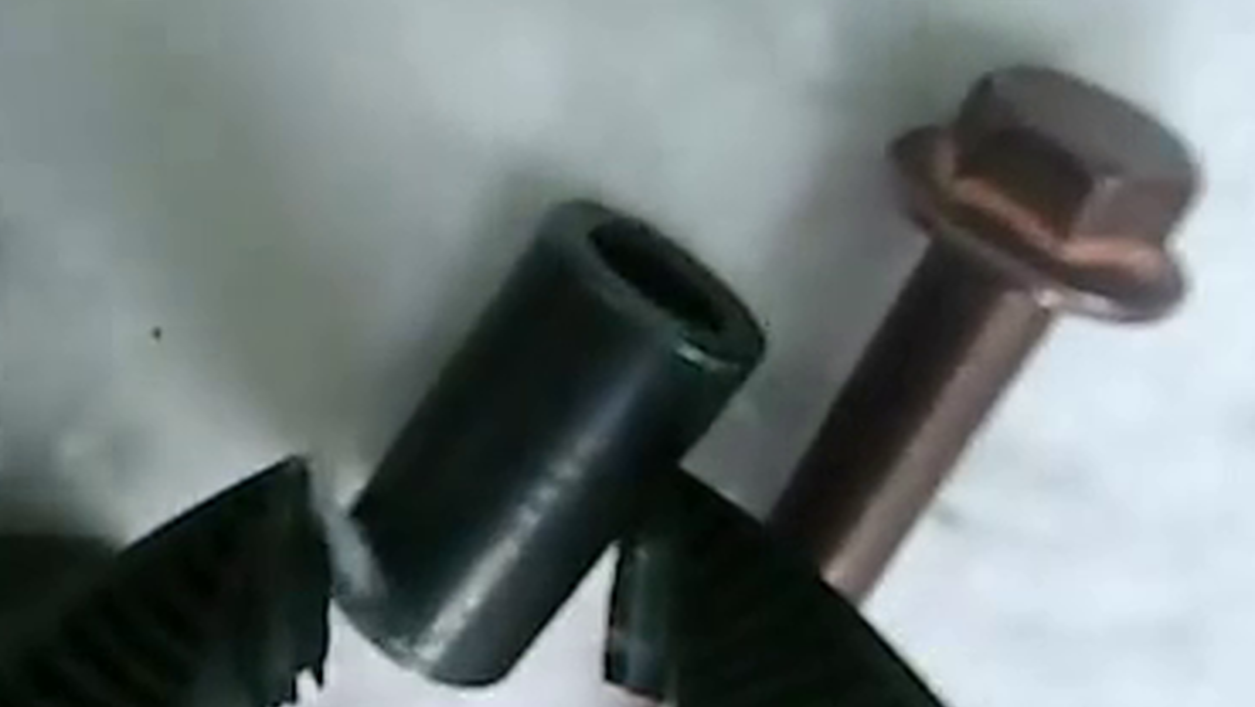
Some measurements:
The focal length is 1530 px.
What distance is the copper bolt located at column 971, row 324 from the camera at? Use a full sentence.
Relative to the camera, the copper bolt located at column 971, row 324 sits at a depth of 11.6 cm.
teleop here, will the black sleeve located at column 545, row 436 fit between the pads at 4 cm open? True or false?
true
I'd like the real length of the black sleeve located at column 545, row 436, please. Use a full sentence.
Physically, the black sleeve located at column 545, row 436 is about 4.1 cm in length.
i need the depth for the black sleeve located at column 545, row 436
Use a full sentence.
The distance between the lens and the black sleeve located at column 545, row 436 is 12.0 cm.
